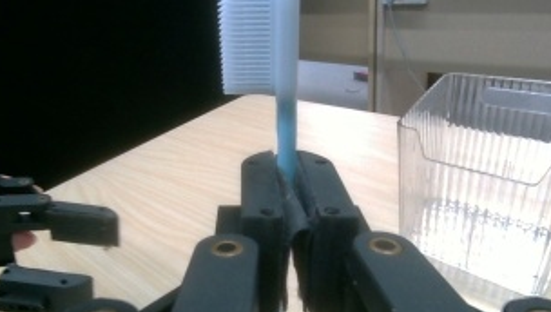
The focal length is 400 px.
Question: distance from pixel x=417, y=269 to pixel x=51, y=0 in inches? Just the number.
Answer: 49.2

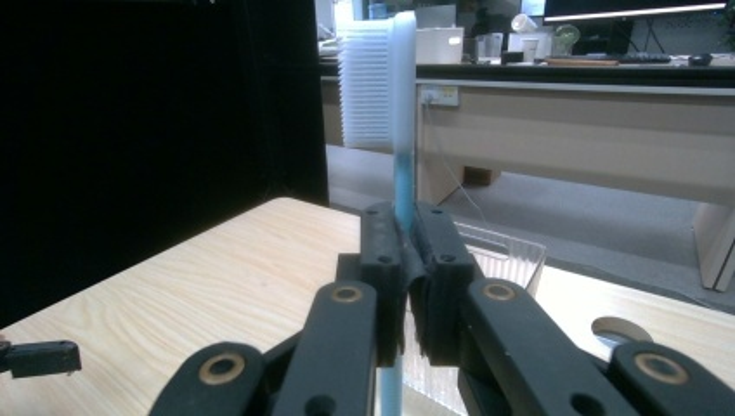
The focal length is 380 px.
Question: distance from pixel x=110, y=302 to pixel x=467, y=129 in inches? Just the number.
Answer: 59.7

